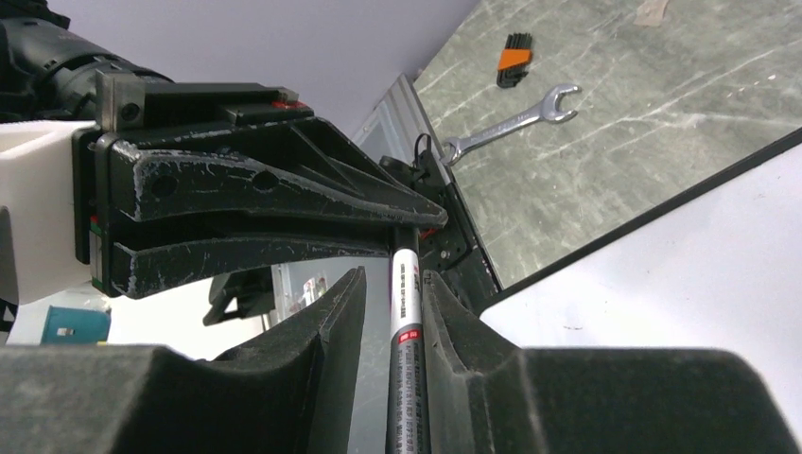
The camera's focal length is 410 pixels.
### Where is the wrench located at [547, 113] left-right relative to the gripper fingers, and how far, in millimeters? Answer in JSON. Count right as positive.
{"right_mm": 175}

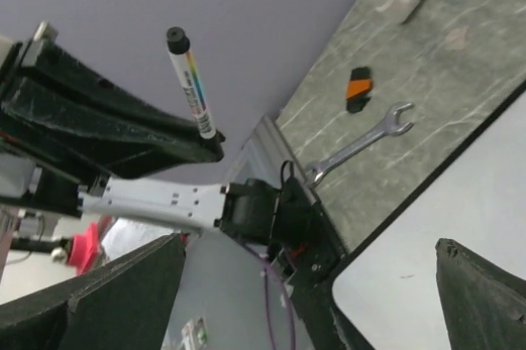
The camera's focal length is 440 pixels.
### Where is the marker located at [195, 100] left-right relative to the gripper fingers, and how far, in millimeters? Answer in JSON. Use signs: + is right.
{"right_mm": -66}

